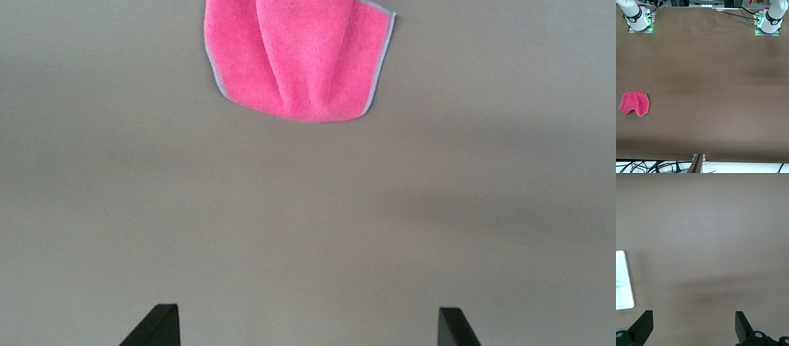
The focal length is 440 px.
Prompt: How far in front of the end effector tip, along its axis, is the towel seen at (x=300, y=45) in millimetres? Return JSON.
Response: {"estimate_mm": 311}

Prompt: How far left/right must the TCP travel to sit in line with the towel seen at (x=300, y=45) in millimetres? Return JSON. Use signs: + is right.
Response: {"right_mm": -30}

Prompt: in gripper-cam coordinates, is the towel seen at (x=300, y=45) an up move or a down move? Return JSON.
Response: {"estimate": "up"}

